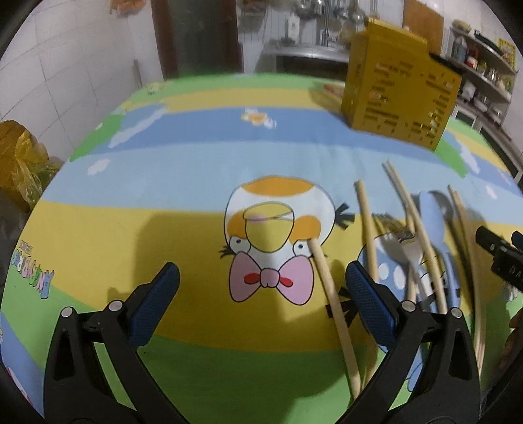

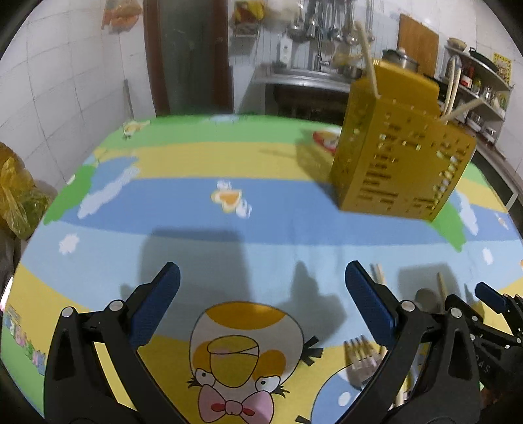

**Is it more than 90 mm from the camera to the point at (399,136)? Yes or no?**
yes

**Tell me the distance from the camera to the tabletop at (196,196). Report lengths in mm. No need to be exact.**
223

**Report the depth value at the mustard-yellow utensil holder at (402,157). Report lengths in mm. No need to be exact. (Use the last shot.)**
154

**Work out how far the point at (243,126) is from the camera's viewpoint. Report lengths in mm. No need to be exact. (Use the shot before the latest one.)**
229

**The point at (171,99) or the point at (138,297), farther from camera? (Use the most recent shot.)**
point at (171,99)

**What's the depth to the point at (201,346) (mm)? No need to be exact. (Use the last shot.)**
117

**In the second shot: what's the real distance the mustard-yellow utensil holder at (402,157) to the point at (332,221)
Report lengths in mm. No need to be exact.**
99

